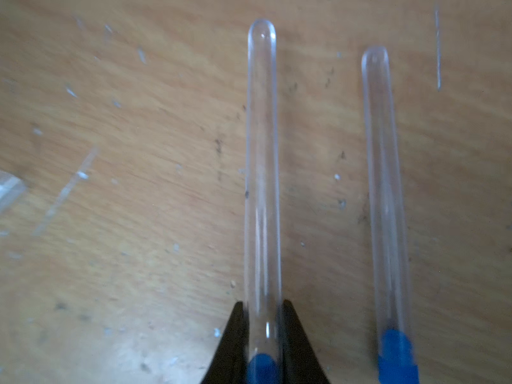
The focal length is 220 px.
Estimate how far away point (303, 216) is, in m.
0.114
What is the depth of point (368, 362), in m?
0.101
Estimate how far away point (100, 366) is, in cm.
11.0
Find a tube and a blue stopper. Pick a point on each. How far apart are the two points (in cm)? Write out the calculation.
Tube: pixel (390, 328), depth ≈ 10.0 cm
Blue stopper: pixel (396, 363), depth ≈ 9.2 cm
Gap across the image ≈ 0.9 cm
Depth gap = 10.0 - 9.2 = 0.8 cm
Straight-line distance = √(gap across the image² + depth gap²) = √(0.9² + 0.8²) = 1.2 cm
